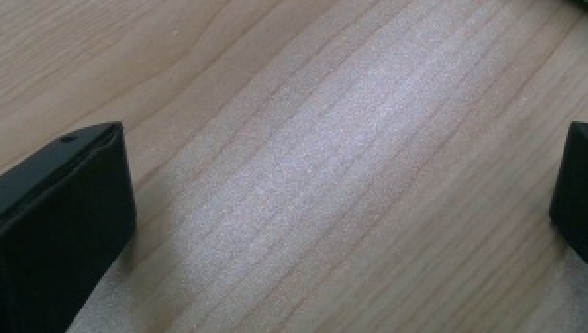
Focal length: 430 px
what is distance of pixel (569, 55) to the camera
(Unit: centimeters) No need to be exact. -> 11 cm
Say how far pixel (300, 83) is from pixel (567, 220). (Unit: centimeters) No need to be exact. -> 7 cm
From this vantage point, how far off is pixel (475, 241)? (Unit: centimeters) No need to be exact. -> 9 cm
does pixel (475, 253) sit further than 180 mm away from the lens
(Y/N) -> N
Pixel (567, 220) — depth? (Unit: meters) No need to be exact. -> 0.08 m
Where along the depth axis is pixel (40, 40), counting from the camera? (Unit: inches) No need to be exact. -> 5 in
